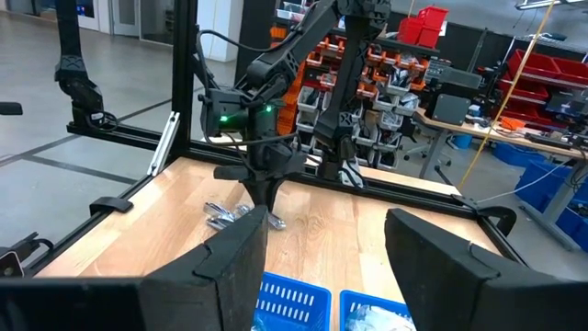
The vertical component of the blue basket at pixel (292, 307)'s offset from the gripper axis, in the wrist image, is 23.0 cm down.
Measured against the claw, the blue basket at pixel (292, 307) lies left.
The distance between the lens and the blue basket at pixel (292, 307) is 35.8 cm.
